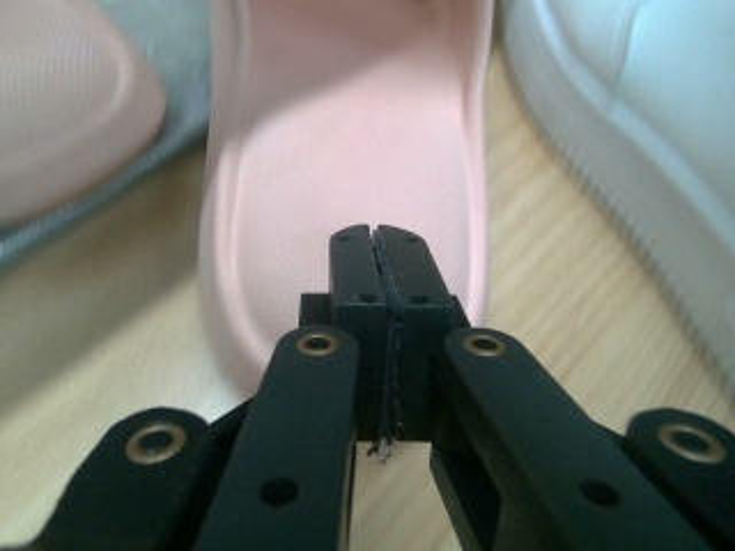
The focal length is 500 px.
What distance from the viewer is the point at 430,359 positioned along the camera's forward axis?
0.080 m

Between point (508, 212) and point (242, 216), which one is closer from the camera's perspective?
point (242, 216)

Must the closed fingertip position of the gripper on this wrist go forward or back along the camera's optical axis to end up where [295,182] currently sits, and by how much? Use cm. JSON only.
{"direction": "forward", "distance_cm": 4.4}

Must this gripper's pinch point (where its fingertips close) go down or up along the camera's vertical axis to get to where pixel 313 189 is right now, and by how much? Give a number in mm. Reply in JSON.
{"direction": "up", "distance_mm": 22}

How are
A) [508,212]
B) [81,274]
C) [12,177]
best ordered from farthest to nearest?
[508,212], [81,274], [12,177]

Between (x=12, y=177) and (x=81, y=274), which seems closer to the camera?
(x=12, y=177)

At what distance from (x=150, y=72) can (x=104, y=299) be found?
3.12 inches

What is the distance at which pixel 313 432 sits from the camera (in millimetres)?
57

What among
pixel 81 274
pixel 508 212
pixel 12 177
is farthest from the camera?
pixel 508 212

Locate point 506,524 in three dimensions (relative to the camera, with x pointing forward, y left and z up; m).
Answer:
(0.057, -0.016, -0.028)

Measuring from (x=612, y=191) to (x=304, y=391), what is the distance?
170 millimetres

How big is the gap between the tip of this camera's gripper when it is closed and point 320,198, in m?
0.049

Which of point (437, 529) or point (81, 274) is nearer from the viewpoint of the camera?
point (437, 529)

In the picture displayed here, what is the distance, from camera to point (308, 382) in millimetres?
65

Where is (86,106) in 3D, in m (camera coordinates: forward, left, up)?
(0.150, 0.088, 0.053)

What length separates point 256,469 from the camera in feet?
0.168

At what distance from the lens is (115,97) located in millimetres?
154

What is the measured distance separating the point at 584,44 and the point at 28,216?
0.196 metres

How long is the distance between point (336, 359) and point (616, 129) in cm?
15.2

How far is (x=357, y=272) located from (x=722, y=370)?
0.148 m

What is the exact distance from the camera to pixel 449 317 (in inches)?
3.15

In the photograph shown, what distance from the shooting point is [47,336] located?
0.151m

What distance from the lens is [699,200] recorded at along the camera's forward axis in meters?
0.156

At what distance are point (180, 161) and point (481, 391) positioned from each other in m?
0.159

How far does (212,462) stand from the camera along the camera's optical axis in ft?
0.190

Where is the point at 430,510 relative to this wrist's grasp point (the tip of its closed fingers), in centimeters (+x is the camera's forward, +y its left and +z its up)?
(3.3, -1.9, -7.1)

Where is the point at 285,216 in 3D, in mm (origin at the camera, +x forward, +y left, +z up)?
(145, 24, 17)
